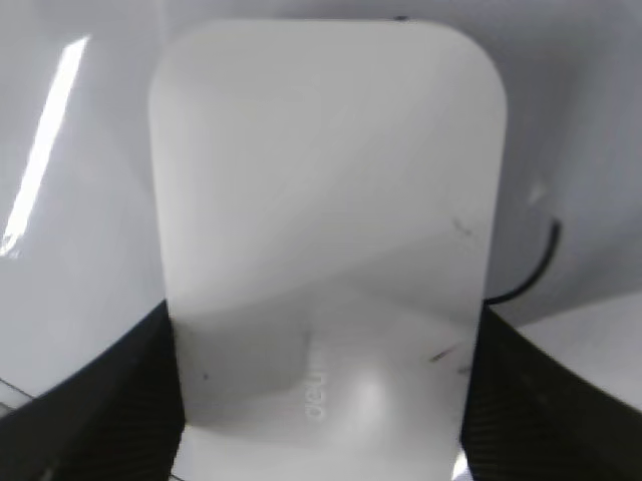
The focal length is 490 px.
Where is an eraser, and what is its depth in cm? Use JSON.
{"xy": [325, 231], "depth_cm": 8.9}
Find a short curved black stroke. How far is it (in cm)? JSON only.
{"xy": [536, 276], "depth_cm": 12.0}
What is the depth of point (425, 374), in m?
0.10
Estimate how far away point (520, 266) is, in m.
0.12
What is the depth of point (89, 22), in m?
0.11
